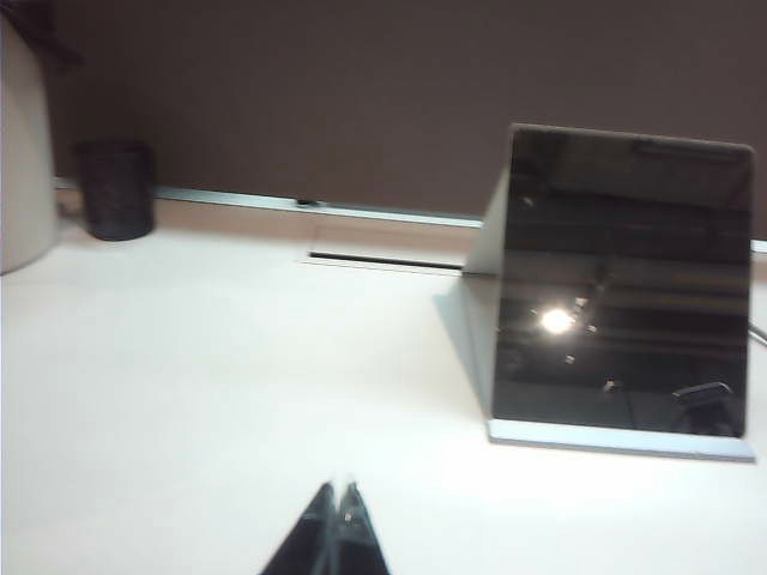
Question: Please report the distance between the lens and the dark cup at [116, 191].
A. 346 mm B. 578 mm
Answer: B. 578 mm

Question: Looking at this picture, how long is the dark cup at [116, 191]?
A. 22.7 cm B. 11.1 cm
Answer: B. 11.1 cm

